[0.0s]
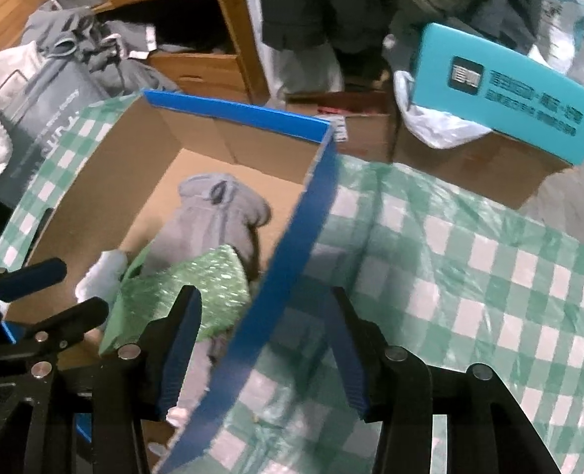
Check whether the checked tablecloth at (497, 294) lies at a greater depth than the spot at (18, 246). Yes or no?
No
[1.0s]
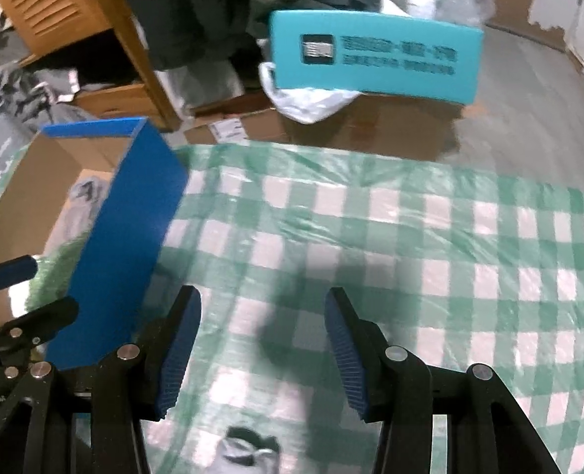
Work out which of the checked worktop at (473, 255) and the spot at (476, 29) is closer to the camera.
checked worktop at (473, 255)
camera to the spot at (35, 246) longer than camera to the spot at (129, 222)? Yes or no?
Yes
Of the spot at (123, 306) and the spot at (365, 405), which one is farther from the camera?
spot at (123, 306)
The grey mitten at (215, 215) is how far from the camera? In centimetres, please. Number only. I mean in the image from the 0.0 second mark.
26.6
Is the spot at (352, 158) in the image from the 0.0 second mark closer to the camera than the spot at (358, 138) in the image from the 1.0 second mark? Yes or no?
Yes
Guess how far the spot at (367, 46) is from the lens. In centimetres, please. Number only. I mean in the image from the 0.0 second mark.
44.8
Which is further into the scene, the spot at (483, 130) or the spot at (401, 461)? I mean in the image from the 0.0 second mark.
spot at (483, 130)
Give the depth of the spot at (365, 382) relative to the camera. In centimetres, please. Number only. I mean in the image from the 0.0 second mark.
7.3
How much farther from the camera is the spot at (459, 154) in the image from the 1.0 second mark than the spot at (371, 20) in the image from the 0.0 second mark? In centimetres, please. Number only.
34.5
